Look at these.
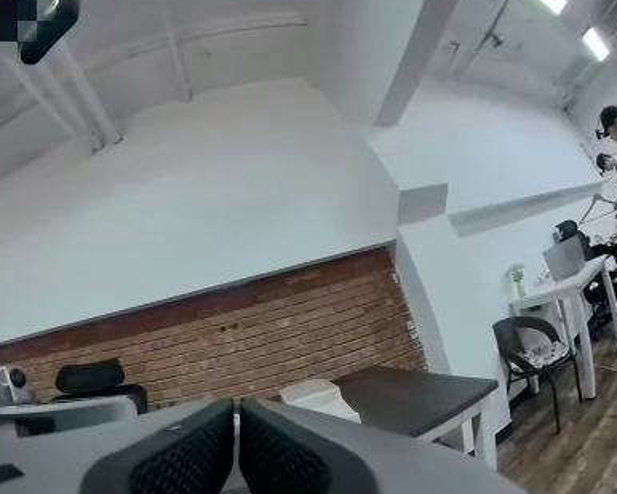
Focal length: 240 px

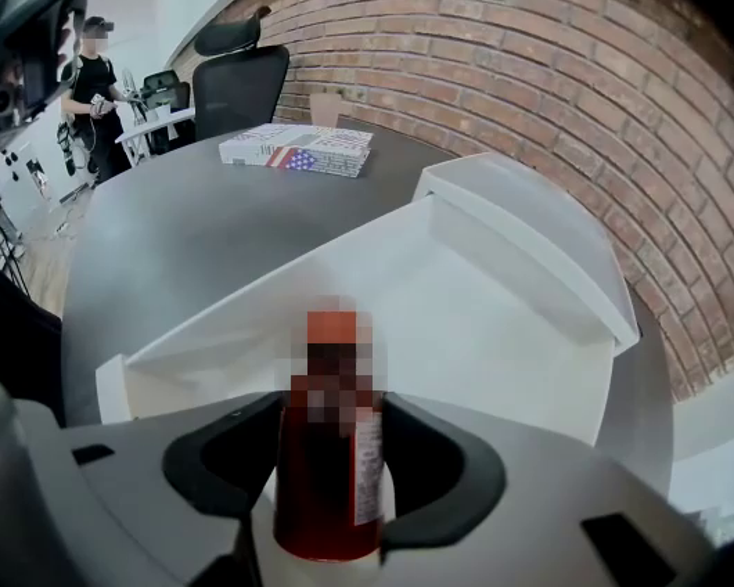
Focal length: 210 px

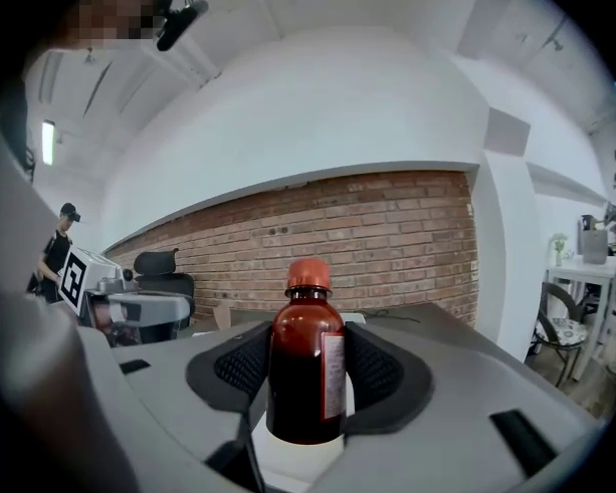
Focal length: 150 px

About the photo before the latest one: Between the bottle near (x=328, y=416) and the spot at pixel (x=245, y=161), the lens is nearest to the bottle near (x=328, y=416).
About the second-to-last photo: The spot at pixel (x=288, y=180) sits 0.28 metres from the camera.
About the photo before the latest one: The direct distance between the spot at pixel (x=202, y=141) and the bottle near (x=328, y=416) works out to 0.70 metres.
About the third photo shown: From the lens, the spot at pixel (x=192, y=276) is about 0.98 metres away.
